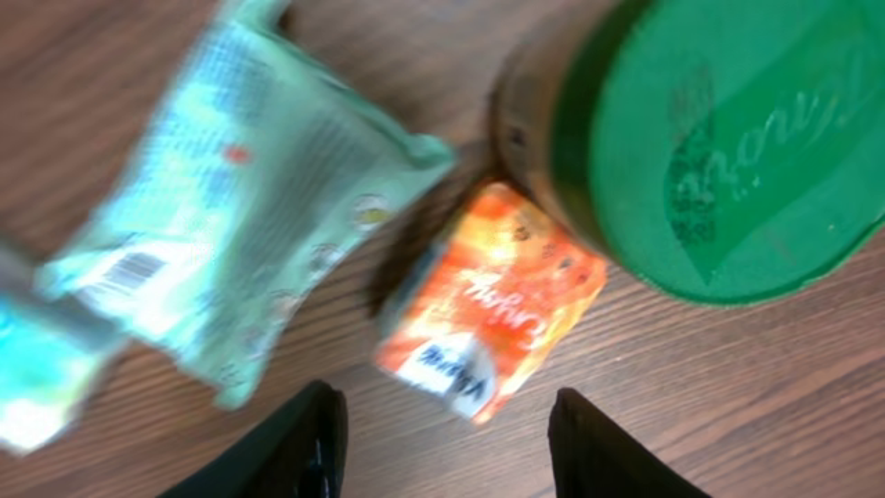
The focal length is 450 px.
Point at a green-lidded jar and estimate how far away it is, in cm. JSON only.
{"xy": [689, 126], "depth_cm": 7.8}
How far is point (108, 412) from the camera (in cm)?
18.2
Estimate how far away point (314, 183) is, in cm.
12.6
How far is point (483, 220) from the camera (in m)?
0.14
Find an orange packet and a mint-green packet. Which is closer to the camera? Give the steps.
Orange packet: at (499, 291), depth ≈ 14.8 cm
Mint-green packet: at (274, 168), depth ≈ 12.7 cm
Depths: 12.7 < 14.8
Answer: mint-green packet
